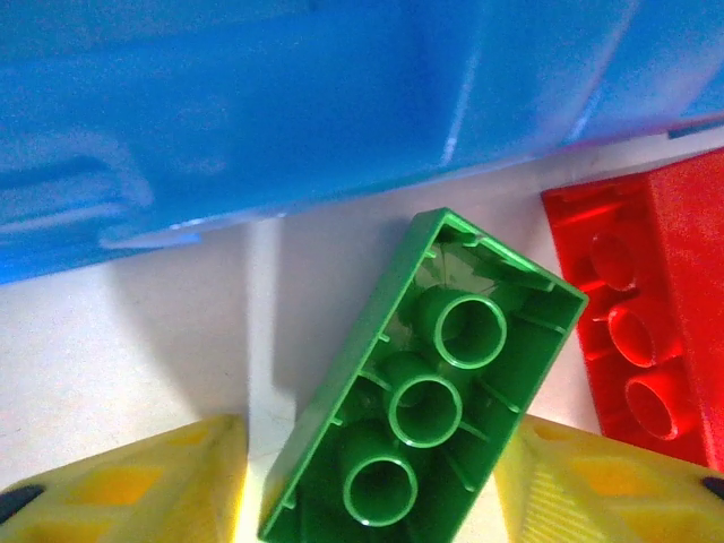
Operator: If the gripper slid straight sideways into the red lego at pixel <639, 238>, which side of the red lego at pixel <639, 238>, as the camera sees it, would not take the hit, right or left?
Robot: right
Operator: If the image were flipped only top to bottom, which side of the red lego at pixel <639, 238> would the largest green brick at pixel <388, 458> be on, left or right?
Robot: left
